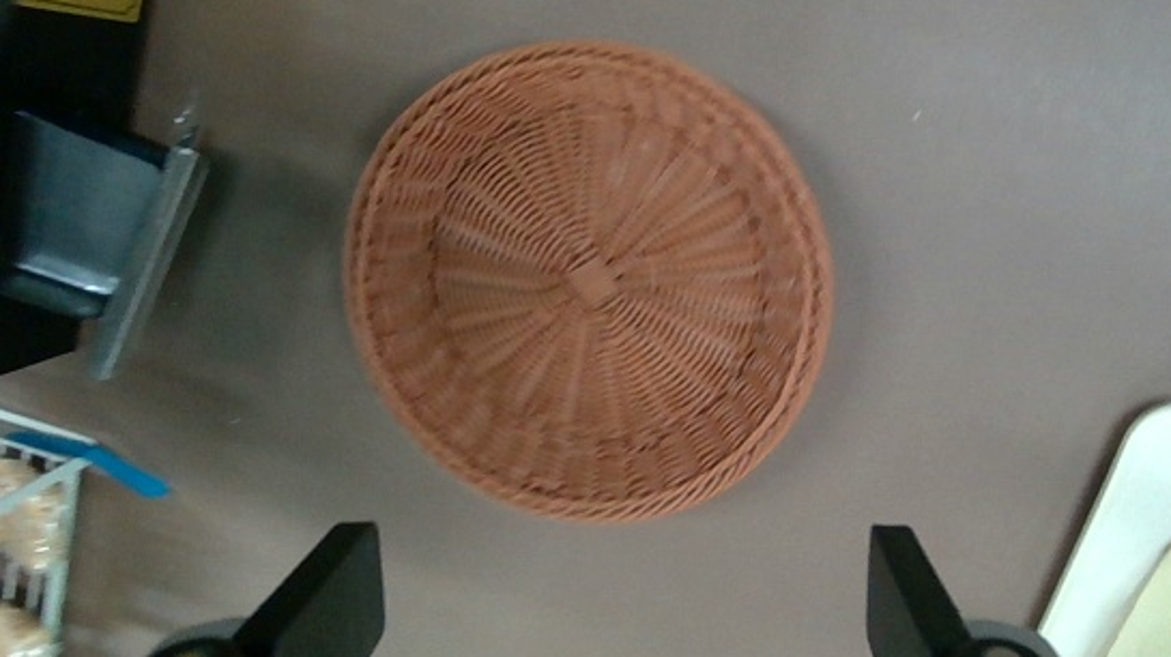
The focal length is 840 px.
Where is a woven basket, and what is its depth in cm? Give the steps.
Pixel: (589, 275)
Edge pixels: (347, 281), (830, 281)
Span in pixels = 830 - 347 = 483 px
Physical span ≈ 28.9 cm
Distance = focal length × physical span / span in pixels = 840 × 28.9 / 483 = 50.3 cm
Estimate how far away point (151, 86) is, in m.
0.549
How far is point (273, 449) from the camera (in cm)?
60.1
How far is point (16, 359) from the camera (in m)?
0.525
